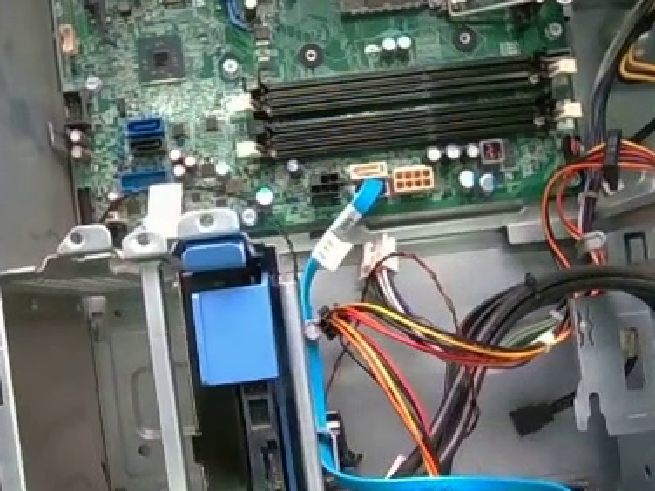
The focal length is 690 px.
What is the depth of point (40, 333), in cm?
27.1
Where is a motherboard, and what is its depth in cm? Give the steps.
Position in the image: (265, 51)
Edges: (61, 59), (565, 59)
Size in the image = 565 − 61 = 504 px
Real size ≈ 23.8 cm
Distance = focal length × real size ÷ size in the image = 690 × 23.8 ÷ 504 = 32.6 cm
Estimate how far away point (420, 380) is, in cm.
34.0
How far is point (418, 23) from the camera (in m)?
0.331
